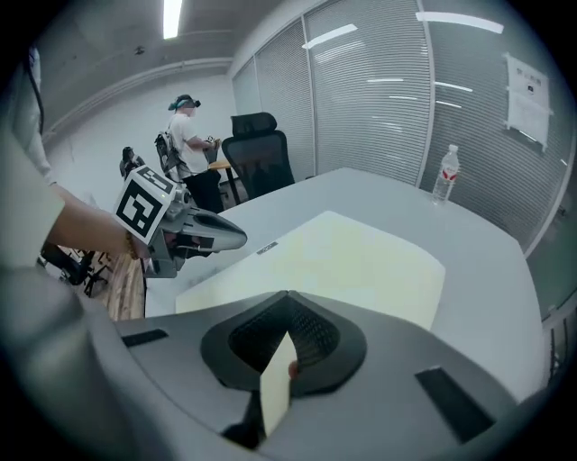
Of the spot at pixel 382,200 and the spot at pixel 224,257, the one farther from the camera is the spot at pixel 382,200.
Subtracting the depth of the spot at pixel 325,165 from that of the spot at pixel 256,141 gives -56 cm.
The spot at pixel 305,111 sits 117 cm from the camera.
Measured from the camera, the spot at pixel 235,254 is 29 cm away.
